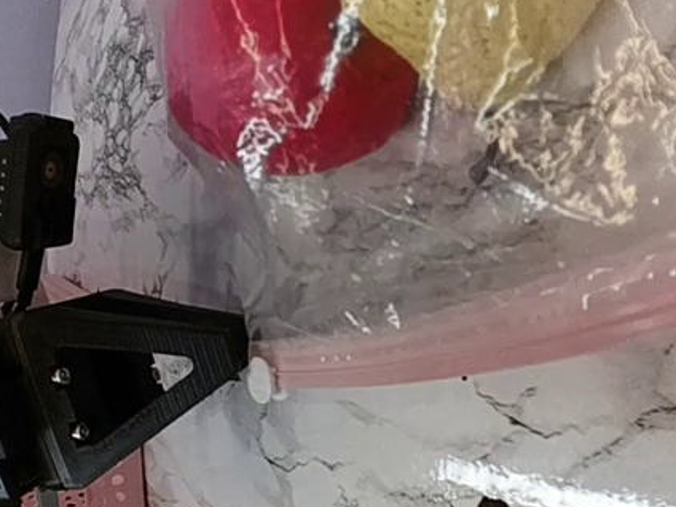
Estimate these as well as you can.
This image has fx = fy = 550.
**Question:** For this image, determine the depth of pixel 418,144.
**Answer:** 0.167 meters

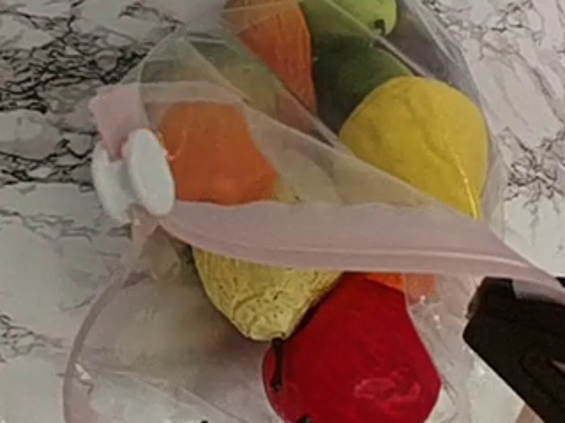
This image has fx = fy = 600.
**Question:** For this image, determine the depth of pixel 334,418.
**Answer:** 0.238 meters

